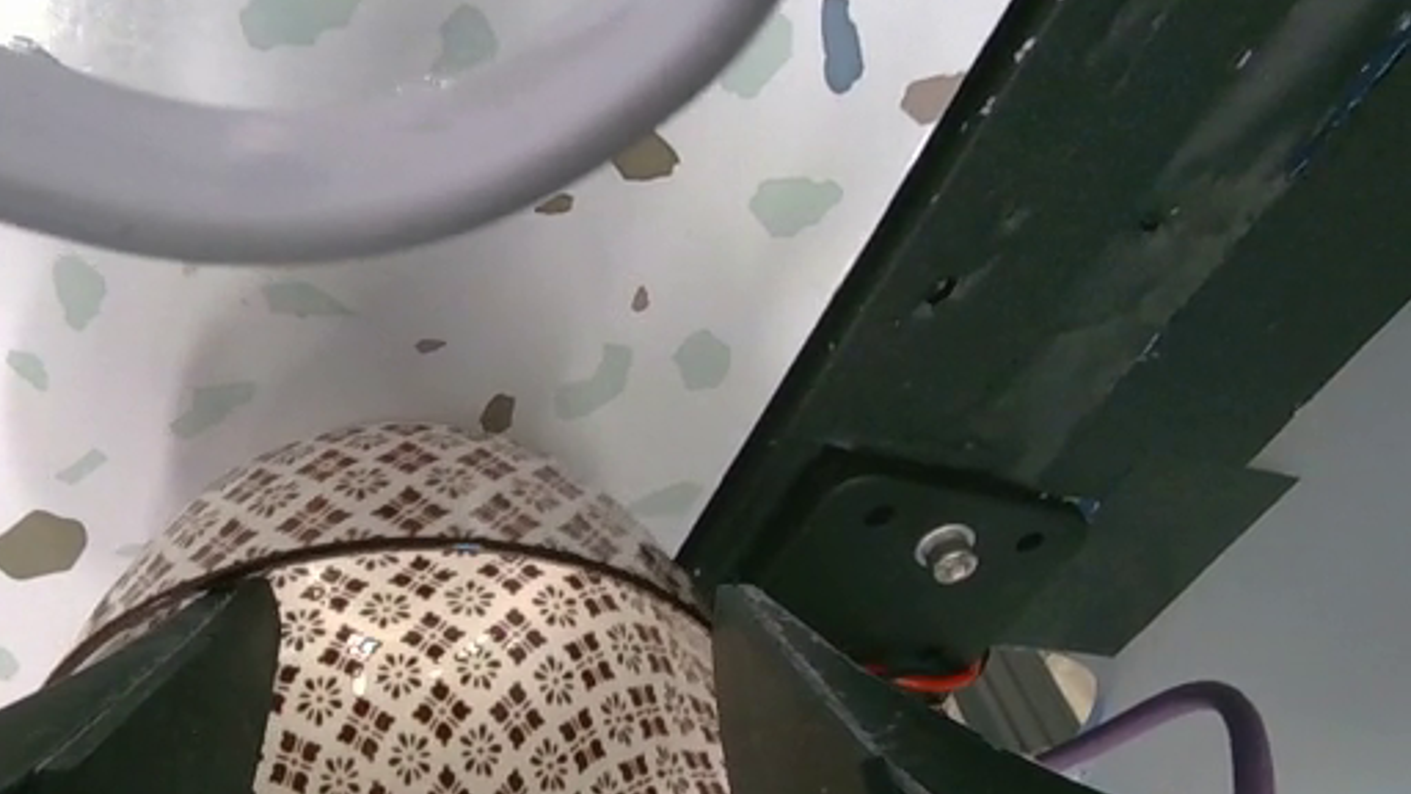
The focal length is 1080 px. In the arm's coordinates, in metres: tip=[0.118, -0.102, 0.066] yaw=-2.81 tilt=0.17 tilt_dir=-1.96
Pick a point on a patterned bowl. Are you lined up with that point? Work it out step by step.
Patterned bowl: at (489, 756)
Spot straight below the gripper: (477, 448)
Error right in the picture ≈ 0.000 m
Error up in the picture ≈ -0.083 m
Picture right, in the arm's axes = (cos(yaw), sin(yaw)) = (cos(-2.81), sin(-2.81)) = (-0.946, -0.326)
Picture up, in the arm's axes = (-sin(yaw), cos(yaw)) = (0.326, -0.946)
Move = error right × picture right + error up × picture up = 0.000 × (-0.946, -0.326) + (-0.083) × (0.326, -0.946) = (-0.027, 0.079) m
New position = tip + move = (0.118, -0.102) + (-0.027, 0.079) = (0.091, -0.023) m
Distance to move = √((-0.027)² + 0.079²) = 0.083 m
Lined up (within 0.02 m)? 0.083 ≥ 0.02, so no
